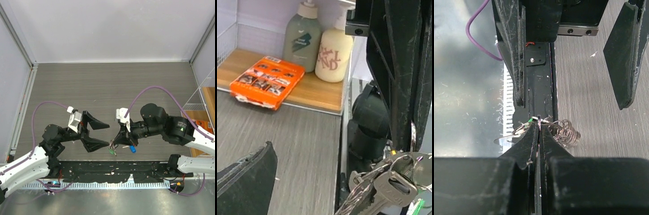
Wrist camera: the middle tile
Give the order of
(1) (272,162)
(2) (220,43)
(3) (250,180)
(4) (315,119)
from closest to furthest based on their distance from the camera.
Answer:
(3) (250,180), (1) (272,162), (4) (315,119), (2) (220,43)

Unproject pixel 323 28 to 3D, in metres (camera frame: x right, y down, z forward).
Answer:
(0.000, -0.191, 0.731)

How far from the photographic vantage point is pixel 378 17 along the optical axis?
0.17 meters

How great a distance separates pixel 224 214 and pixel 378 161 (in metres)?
0.47

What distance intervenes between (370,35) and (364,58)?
2.023 ft

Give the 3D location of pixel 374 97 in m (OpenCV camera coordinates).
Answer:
(0.082, -0.016, 0.473)

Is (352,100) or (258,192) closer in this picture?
(258,192)

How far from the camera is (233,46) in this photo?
2.567 ft

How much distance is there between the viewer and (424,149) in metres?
0.62

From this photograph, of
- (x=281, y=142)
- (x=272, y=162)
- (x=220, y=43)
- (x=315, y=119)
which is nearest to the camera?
(x=272, y=162)

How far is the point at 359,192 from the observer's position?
7.08 inches

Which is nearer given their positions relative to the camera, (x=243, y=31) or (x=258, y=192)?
(x=258, y=192)

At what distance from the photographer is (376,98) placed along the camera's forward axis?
0.47 metres

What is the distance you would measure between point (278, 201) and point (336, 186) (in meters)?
0.10

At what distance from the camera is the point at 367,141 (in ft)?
1.68

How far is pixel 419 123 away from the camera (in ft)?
0.52

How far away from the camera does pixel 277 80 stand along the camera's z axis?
26.08 inches

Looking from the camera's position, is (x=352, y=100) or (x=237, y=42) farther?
(x=237, y=42)

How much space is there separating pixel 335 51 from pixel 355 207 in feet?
1.86

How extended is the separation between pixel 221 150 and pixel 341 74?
36.1 centimetres

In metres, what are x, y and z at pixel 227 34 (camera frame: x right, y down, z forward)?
(-0.225, -0.173, 0.734)

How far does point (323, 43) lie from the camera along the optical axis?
0.72m

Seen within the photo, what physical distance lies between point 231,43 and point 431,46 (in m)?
0.69
